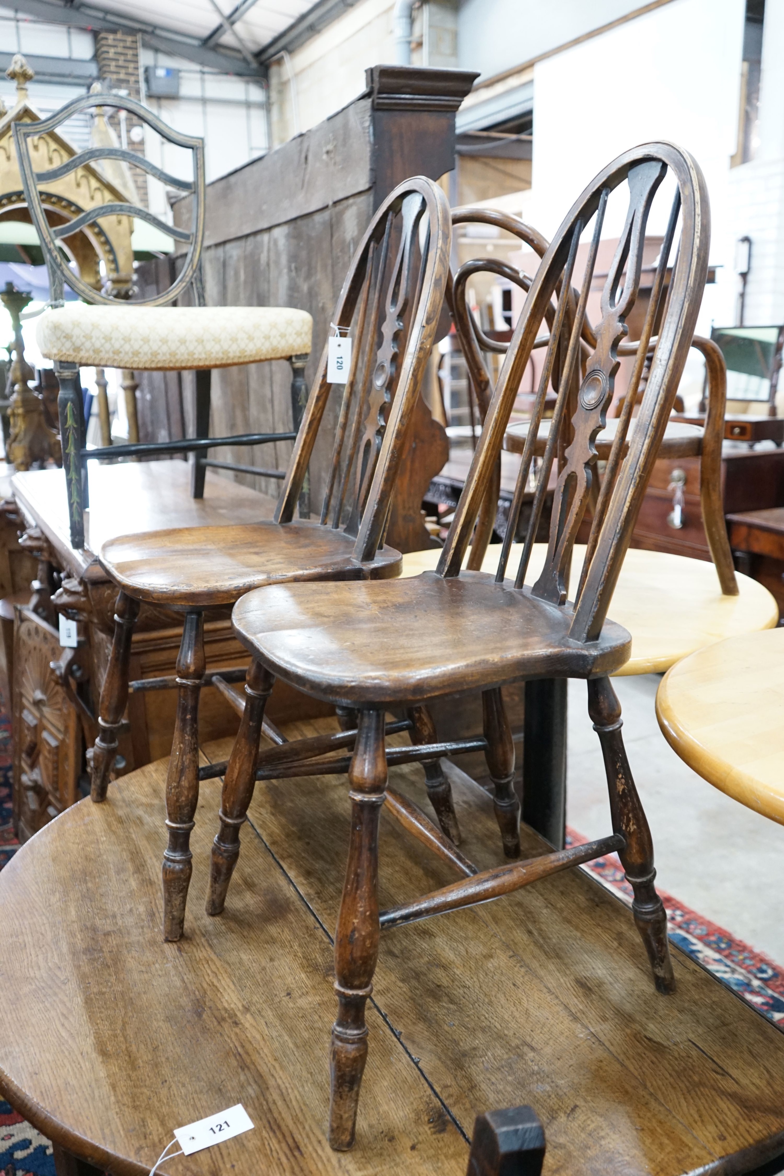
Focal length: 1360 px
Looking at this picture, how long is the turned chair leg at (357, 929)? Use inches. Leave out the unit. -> 14.6
